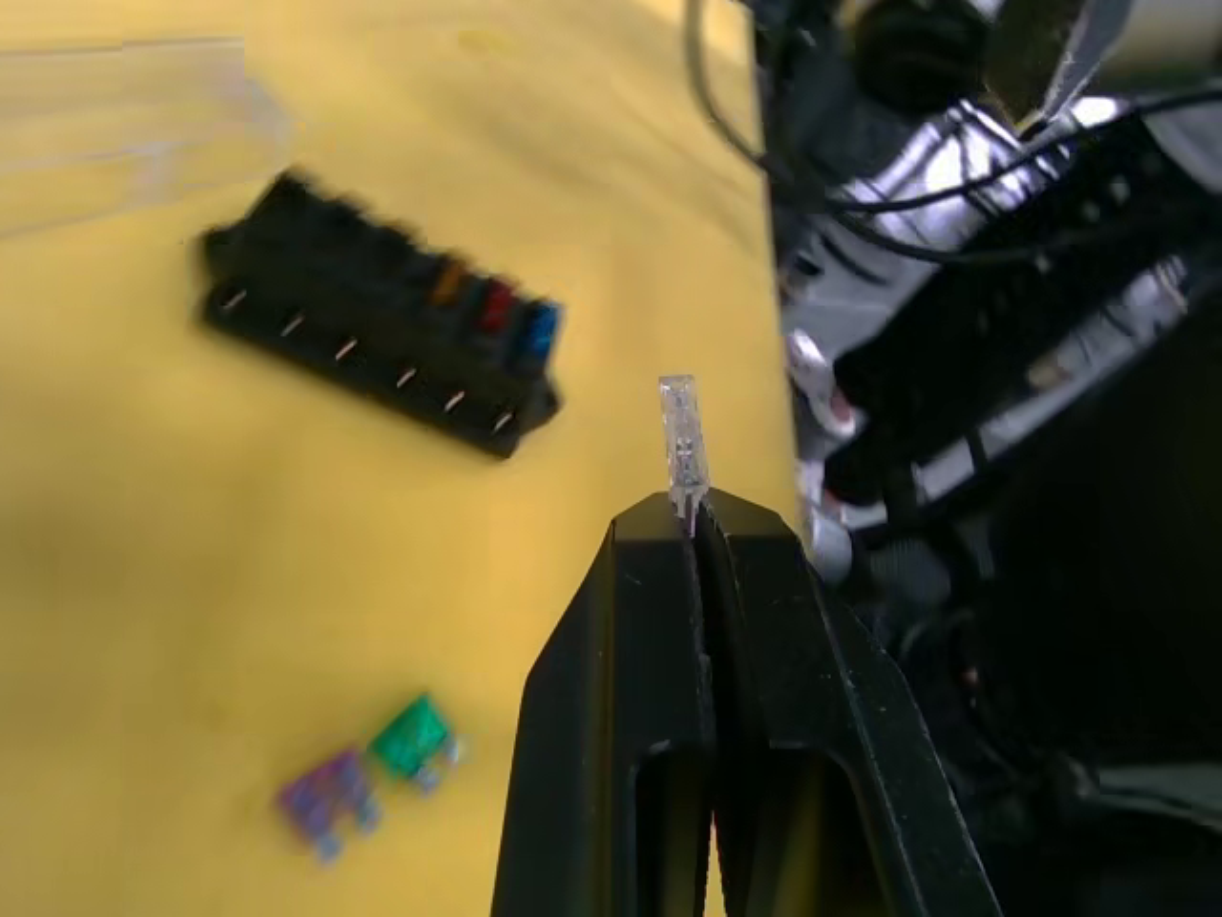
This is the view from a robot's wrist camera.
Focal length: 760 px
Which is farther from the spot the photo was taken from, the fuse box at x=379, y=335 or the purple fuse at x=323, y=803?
The fuse box.
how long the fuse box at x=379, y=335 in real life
It's 10.5 cm long.
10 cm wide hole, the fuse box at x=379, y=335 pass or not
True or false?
true
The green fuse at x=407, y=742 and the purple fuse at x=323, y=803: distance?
About 2.0 cm, straight-line.
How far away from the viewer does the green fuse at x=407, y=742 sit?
Approximately 16.1 cm.
